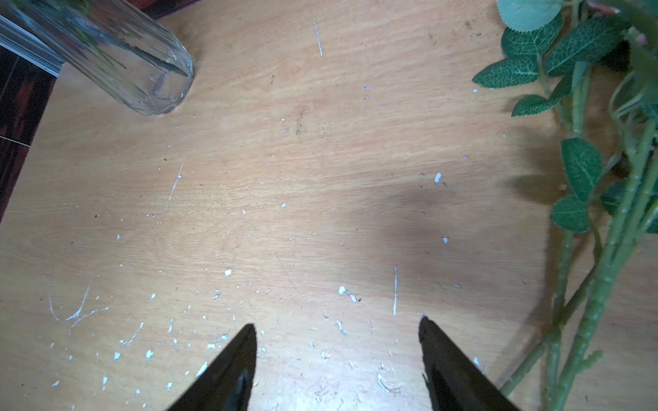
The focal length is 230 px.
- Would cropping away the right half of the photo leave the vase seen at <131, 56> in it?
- Yes
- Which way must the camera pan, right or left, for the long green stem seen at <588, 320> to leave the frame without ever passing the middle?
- Left
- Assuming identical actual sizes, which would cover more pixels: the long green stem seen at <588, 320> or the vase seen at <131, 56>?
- The long green stem
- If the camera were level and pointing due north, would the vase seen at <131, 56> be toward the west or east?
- West
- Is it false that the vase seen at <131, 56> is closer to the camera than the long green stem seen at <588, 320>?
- Yes
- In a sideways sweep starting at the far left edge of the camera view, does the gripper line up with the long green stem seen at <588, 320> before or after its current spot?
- After
